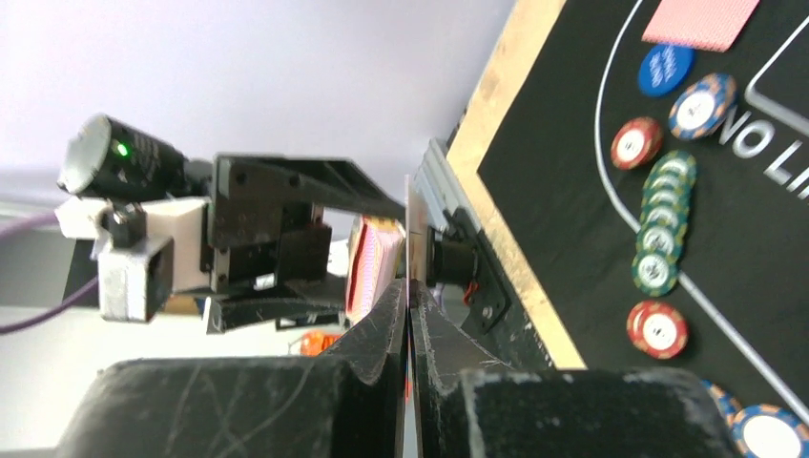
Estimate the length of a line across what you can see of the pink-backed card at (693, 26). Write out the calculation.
Actual size ≈ 8.3 cm
Opposite edges: (647, 26), (743, 26)
Size in the image = 743 − 647 = 96 px
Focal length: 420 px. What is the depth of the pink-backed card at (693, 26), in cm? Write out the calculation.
Distance = focal length × actual size ÷ size in the image = 420 × 8.3 ÷ 96 = 36.3 cm
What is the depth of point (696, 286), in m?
0.31
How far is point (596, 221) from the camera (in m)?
0.41
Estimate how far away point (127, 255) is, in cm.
21.9
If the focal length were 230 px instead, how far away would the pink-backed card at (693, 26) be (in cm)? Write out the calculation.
Distance = focal length × actual size ÷ size in the image = 230 × 8.3 ÷ 96 = 19.9 cm
